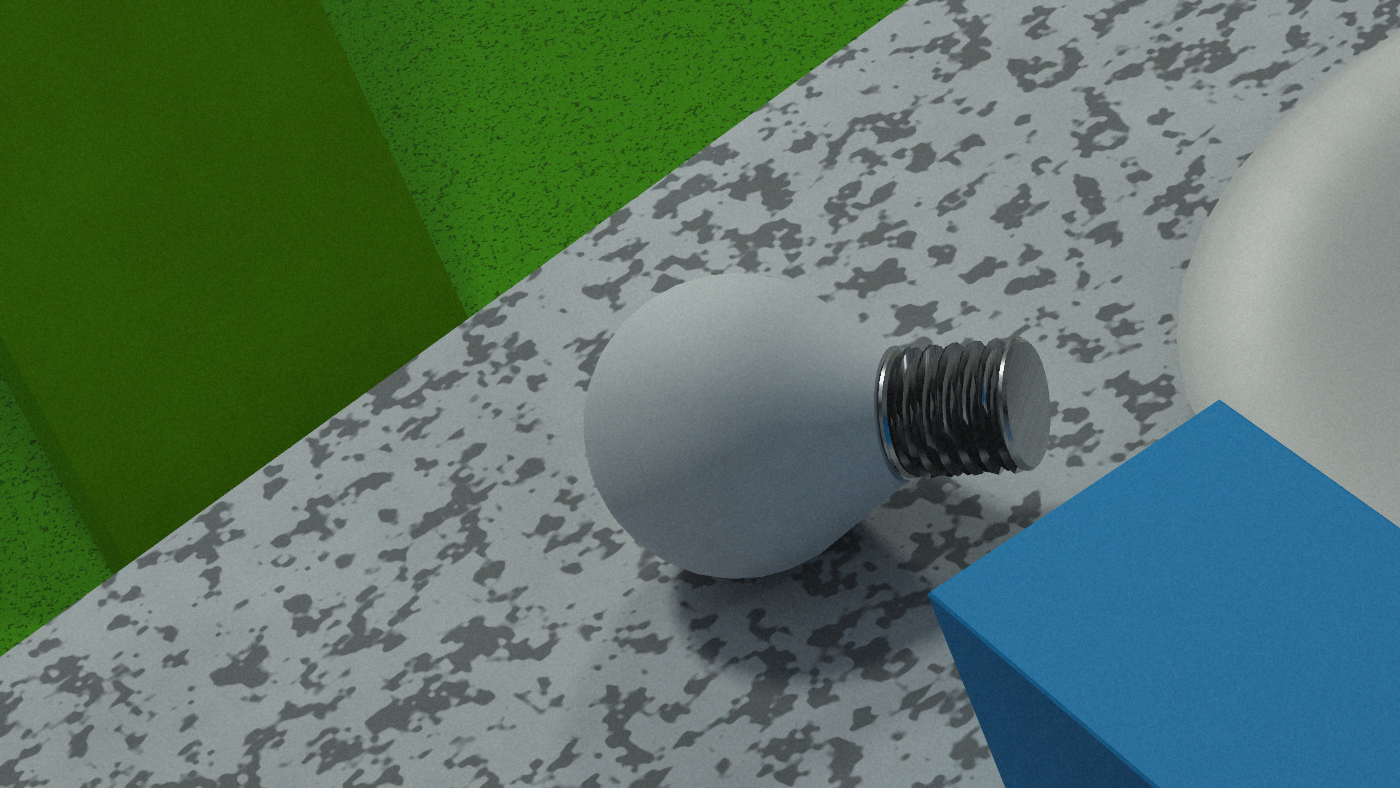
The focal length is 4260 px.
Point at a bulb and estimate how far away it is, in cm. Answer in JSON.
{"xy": [788, 422], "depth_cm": 79.4}
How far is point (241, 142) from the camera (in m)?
2.038
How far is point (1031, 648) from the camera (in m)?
0.697
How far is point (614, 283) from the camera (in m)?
0.926
